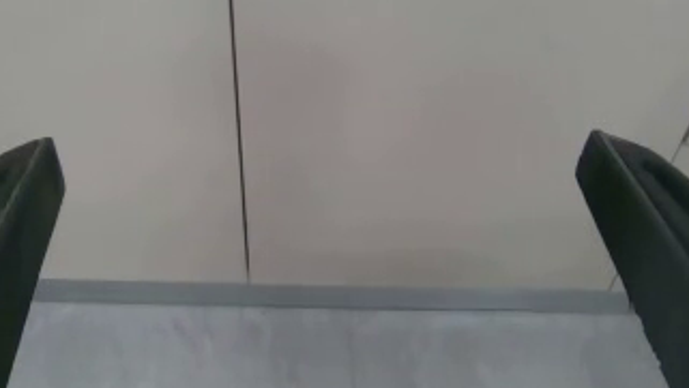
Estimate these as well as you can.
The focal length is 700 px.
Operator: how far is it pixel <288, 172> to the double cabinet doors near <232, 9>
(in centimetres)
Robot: 17.4
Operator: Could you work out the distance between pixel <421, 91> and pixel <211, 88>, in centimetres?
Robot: 17.6
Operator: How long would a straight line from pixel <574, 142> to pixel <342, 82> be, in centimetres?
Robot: 21.7
